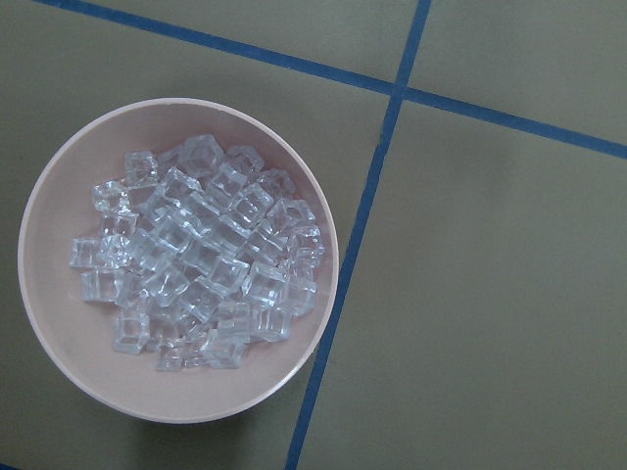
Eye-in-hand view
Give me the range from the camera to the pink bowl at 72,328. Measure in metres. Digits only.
0.313

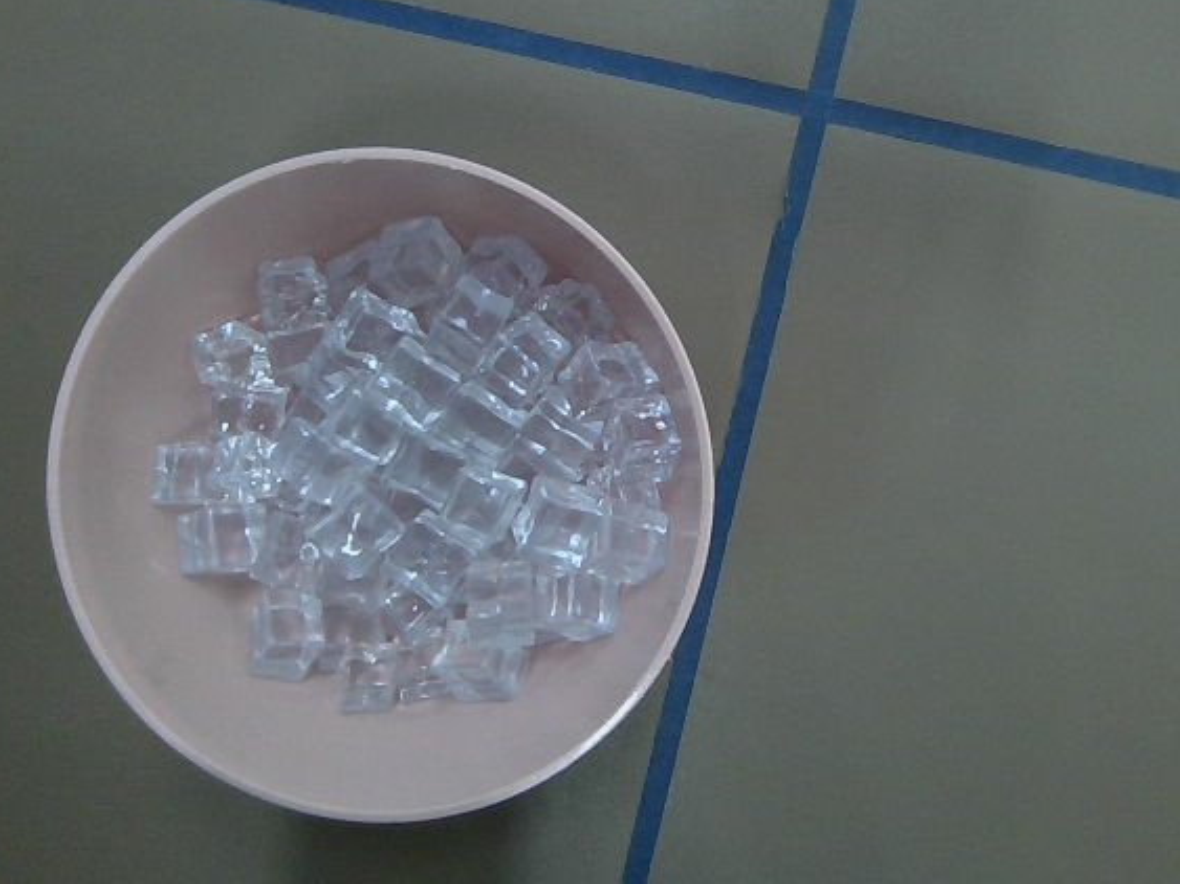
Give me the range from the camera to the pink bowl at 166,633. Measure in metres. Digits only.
0.321

